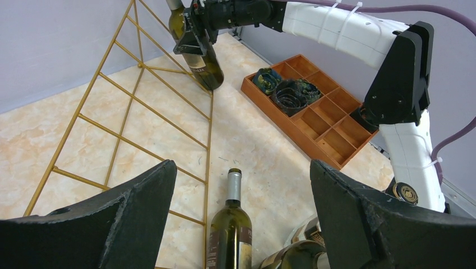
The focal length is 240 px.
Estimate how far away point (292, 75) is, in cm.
76.2
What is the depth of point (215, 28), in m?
0.50
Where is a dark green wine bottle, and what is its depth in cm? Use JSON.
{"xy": [228, 256], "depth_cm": 37.9}
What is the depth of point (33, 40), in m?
0.47
